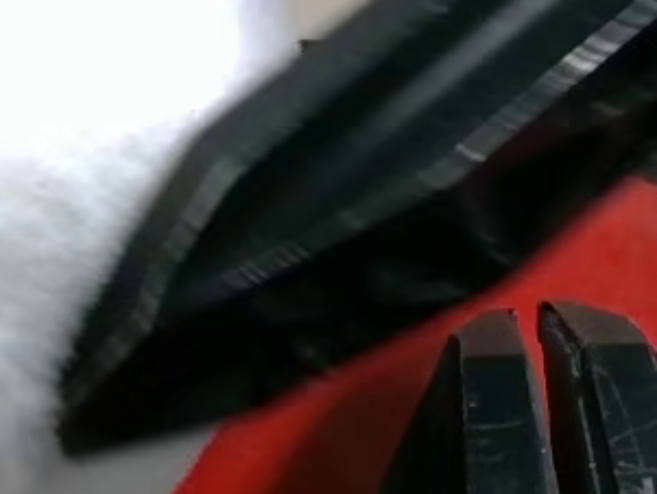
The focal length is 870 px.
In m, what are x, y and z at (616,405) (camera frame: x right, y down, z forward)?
(0.024, 0.013, 0.070)

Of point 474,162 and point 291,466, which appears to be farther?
point 291,466

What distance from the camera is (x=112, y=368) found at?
0.194 feet

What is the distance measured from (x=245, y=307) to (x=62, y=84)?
0.022 metres

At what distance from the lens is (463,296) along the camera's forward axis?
0.062 metres

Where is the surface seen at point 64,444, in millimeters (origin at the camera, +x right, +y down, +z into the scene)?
(-18, 14, 63)

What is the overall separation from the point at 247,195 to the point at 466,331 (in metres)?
0.035

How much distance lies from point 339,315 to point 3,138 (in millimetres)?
26

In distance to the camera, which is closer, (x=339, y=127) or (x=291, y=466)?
(x=339, y=127)

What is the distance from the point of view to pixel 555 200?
64mm

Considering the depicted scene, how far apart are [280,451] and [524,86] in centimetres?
6.4

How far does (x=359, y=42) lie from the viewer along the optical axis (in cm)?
6.0

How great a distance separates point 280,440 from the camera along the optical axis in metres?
0.107

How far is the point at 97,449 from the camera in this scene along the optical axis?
65 millimetres

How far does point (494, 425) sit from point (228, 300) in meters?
0.026

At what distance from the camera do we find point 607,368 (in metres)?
0.074

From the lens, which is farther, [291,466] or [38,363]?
[291,466]

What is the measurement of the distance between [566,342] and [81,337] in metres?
0.045

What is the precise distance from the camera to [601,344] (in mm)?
78

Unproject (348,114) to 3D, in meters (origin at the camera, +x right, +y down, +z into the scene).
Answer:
(0.001, -0.009, 0.059)

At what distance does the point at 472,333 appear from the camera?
8.5cm
